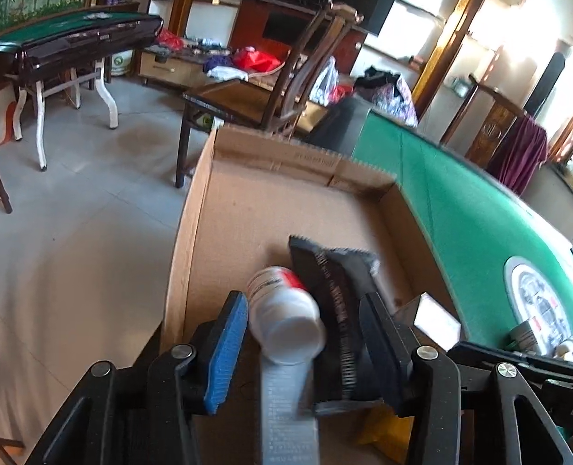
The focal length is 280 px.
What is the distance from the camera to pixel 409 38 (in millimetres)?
1604

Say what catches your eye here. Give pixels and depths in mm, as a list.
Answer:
- green tabletop [467, 226]: 377 mm
- white bottle [285, 316]: 115 mm
- cardboard box [287, 189]: 268 mm

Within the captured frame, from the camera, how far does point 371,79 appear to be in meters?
1.656

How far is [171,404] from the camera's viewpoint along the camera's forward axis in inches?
2.20

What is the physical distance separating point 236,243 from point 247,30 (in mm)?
2444

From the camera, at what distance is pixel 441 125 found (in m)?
1.848

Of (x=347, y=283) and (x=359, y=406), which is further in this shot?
(x=347, y=283)

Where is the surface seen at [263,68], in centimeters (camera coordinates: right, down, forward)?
(-18.4, -119.2, 181.2)

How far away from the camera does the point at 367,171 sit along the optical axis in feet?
0.944

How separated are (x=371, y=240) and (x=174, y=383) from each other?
0.764ft

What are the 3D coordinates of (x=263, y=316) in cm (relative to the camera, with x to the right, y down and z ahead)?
(-1.0, 3.7, 12.0)

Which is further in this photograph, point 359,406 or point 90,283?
point 90,283

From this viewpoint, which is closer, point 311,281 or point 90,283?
point 311,281

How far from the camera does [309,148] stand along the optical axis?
0.265m

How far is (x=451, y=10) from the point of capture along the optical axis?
1314mm

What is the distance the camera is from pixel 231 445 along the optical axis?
0.115 m

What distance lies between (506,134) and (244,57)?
1783 mm

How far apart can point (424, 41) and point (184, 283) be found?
2.293m
